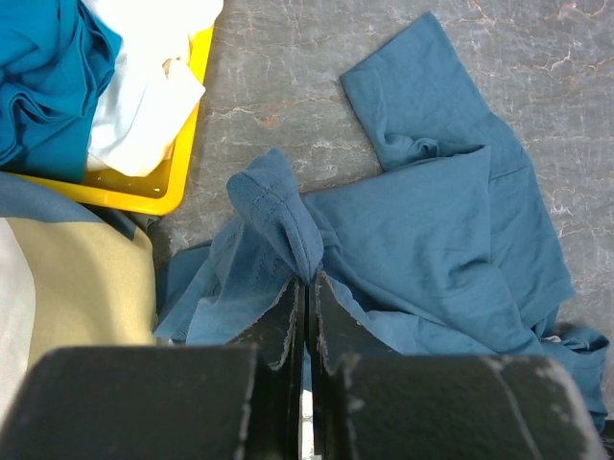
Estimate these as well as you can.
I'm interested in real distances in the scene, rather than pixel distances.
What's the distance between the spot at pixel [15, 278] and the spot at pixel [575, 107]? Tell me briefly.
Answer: Best guess: 23.1 in.
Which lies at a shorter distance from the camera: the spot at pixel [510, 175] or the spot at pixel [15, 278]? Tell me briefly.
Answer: The spot at pixel [15, 278], by the look of it.
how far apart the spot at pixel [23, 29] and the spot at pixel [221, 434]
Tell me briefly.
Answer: Approximately 10.8 in.
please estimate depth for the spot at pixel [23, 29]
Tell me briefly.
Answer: Approximately 8.3 in.
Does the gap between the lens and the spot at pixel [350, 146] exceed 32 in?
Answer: No.
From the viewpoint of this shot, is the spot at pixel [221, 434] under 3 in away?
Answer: Yes.
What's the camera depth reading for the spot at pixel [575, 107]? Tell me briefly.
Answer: Roughly 18.4 in.
